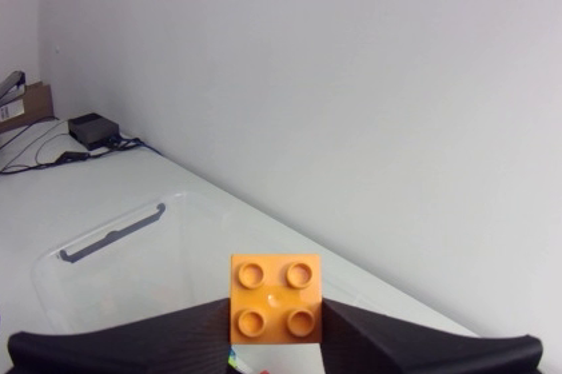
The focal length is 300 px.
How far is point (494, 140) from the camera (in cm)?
30.9
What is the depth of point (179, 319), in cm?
7.1
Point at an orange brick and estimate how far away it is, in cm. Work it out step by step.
Position in the image: (275, 281)
Edge pixels: (230, 298), (321, 298)
Size in the image = 321 - 230 = 91 px
Physical size ≈ 3.0 cm
Depth = focal length · physical size / size in the image = 300 · 3.0 / 91 = 9.9 cm
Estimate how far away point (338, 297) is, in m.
0.23
